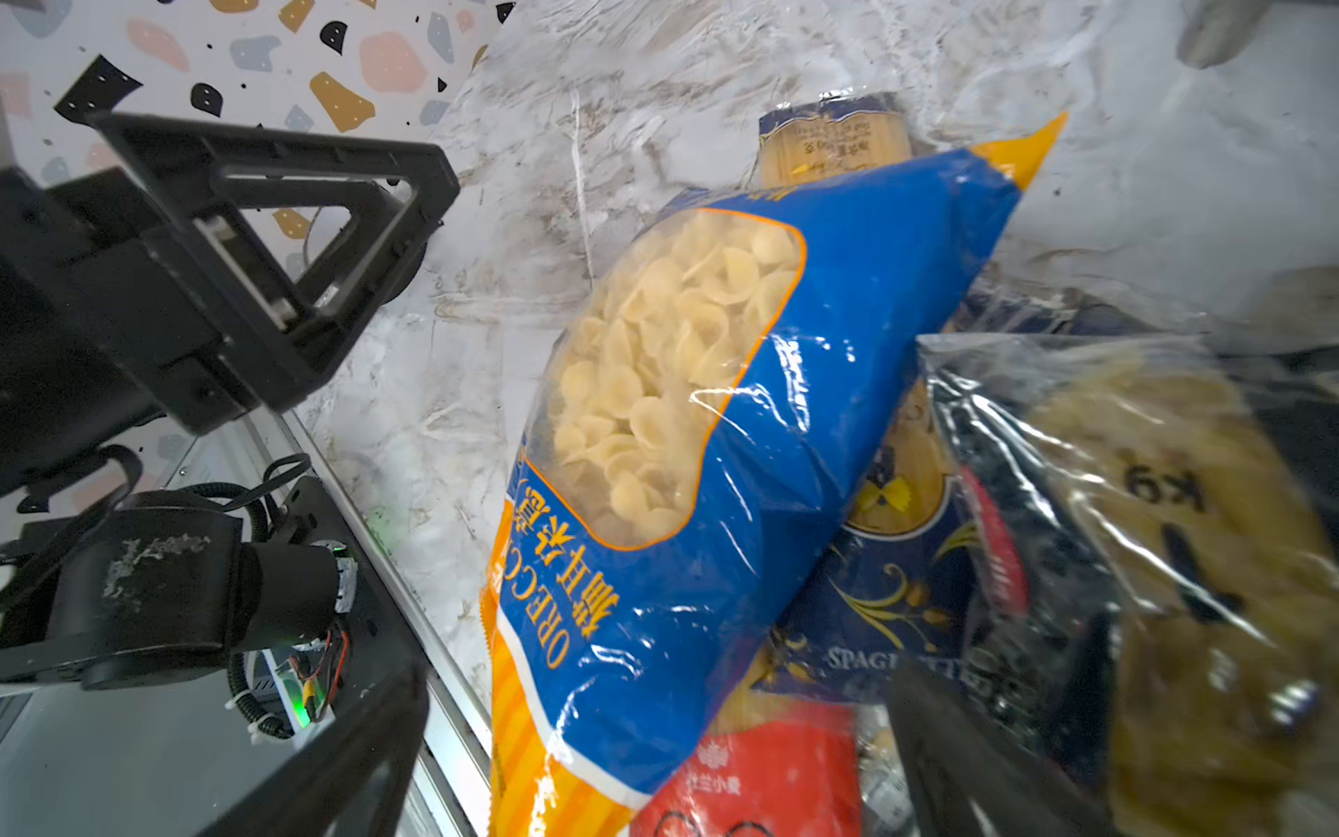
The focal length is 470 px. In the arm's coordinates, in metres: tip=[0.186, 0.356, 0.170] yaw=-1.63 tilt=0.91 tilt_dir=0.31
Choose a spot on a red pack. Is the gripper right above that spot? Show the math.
Red pack: at (761, 782)
Spot straight below the gripper: (736, 654)
Offset right in the image ≈ -0.002 m
Offset up in the image ≈ -0.038 m
Image right, in the arm's axes = (cos(yaw), sin(yaw)) = (cos(-1.63), sin(-1.63)) = (-0.059, -0.998)
Image up, in the arm's axes = (-sin(yaw), cos(yaw)) = (0.998, -0.059)
Move = offset right * image right + offset up * image up = -0.002 * (-0.059, -0.998) + (-0.038) * (0.998, -0.059) = (-0.038, 0.004) m
Target = tip + move = (0.186, 0.356) + (-0.038, 0.004) = (0.148, 0.360) m
Distance to move = sqrt((-0.038)^2 + 0.004^2) = 0.038 m
Lined up (within 0.02 m)? 0.038 >= 0.02, so no
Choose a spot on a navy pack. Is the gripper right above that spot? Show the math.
Navy pack: at (890, 601)
Spot straight below the gripper: (736, 654)
Offset right in the image ≈ 0.046 m
Offset up in the image ≈ 0.015 m
Image right, in the arm's axes = (cos(yaw), sin(yaw)) = (cos(-1.63), sin(-1.63)) = (-0.059, -0.998)
Image up, in the arm's axes = (-sin(yaw), cos(yaw)) = (0.998, -0.059)
Move = offset right * image right + offset up * image up = 0.046 * (-0.059, -0.998) + 0.015 * (0.998, -0.059) = (0.012, -0.047) m
Target = tip + move = (0.186, 0.356) + (0.012, -0.047) = (0.198, 0.309) m
Distance to move = sqrt(0.012^2 + (-0.047)^2) = 0.049 m
Lined up (within 0.02 m)? 0.049 >= 0.02, so no
